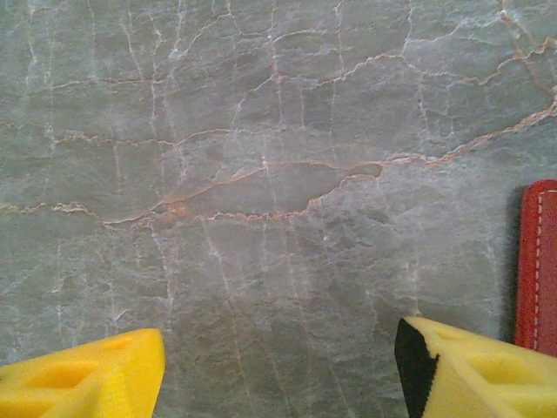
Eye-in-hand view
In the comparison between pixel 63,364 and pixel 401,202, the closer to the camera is pixel 63,364.
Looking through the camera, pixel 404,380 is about 8.8 cm away.
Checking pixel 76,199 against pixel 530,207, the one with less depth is pixel 530,207.
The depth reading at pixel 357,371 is 10.1 cm.
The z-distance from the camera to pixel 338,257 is 10.6 cm.
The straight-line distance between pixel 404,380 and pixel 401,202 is 4.9 cm.
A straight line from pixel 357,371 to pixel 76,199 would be 11.4 cm long.
